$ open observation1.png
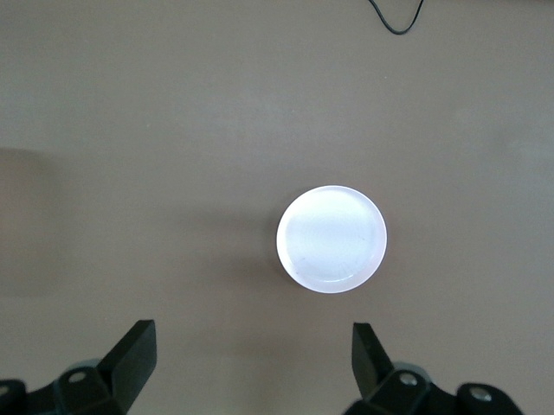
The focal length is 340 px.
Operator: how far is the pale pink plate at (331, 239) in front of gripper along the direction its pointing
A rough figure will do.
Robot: 16 in.
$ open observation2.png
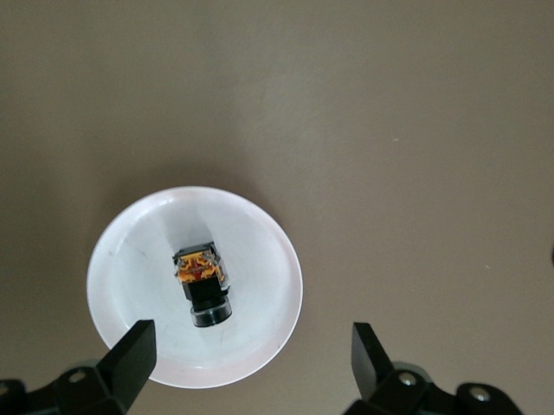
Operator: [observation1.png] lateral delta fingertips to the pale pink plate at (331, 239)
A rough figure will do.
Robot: 4 in to the right.
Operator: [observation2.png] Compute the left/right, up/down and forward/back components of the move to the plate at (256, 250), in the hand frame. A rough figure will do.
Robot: 0 in to the left, 0 in up and 6 in forward.
